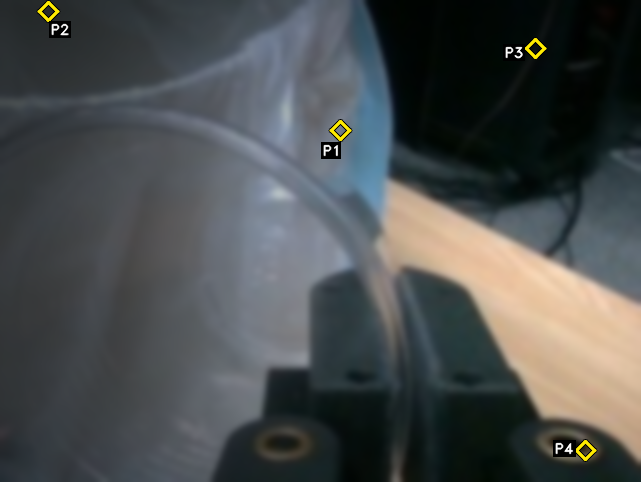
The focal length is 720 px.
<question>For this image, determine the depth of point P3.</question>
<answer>About 153.5 cm.</answer>
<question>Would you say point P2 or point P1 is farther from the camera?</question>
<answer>I think point P2.</answer>
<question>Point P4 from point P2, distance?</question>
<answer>Close to 33.9 cm.</answer>
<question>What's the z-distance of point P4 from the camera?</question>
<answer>It's roughly 7.0 cm from the lens.</answer>
